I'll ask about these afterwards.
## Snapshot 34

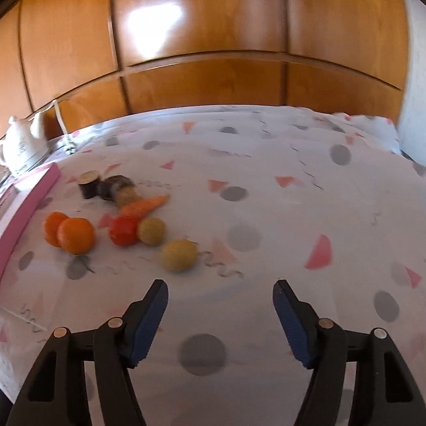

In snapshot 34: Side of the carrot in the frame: left.
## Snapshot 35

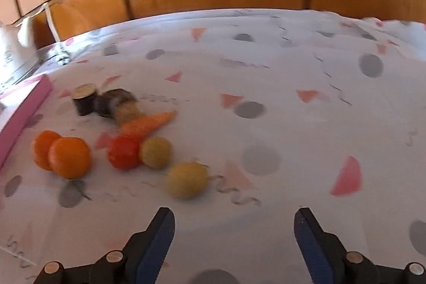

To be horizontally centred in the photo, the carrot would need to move right.
